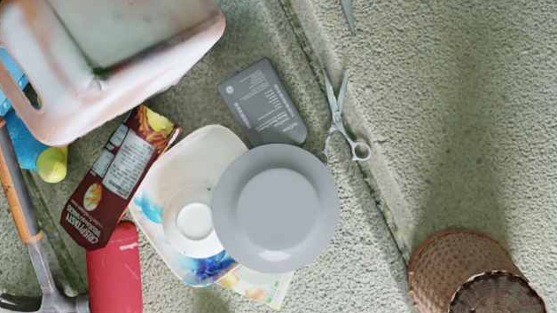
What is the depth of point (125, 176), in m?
1.079
